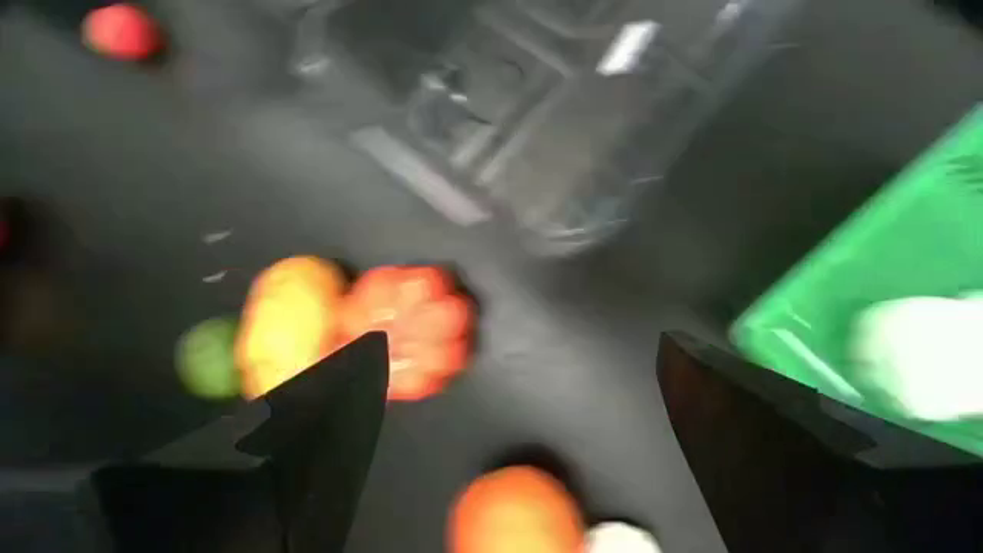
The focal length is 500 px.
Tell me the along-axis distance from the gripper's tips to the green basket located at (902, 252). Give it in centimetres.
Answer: around 15.8 centimetres
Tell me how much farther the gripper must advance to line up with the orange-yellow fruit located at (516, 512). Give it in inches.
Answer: around 4.2 inches
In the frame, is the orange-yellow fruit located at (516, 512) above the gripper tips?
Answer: no
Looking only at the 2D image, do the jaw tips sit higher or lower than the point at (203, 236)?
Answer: lower
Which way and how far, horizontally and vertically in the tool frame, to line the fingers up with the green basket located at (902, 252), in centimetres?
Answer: right by 21.1 centimetres; down by 2.6 centimetres
